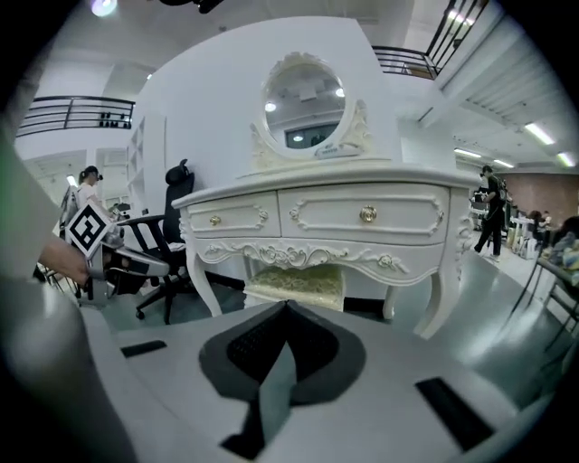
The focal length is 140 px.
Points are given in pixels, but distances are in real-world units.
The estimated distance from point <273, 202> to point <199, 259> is 44.8 centimetres.
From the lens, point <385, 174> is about 20.8 centimetres away.
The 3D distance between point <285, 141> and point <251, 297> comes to 75.4 centimetres.
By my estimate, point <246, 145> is 71.2 centimetres from the camera.
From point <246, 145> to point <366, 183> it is 76.0 centimetres.
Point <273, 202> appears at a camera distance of 33.7 centimetres.
